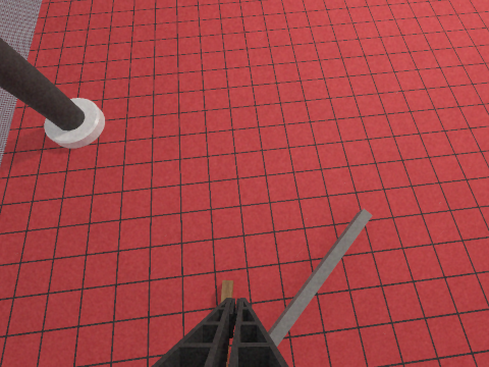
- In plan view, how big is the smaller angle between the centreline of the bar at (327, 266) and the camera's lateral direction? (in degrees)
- ~48°.
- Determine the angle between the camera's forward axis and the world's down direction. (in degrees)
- ~20°.
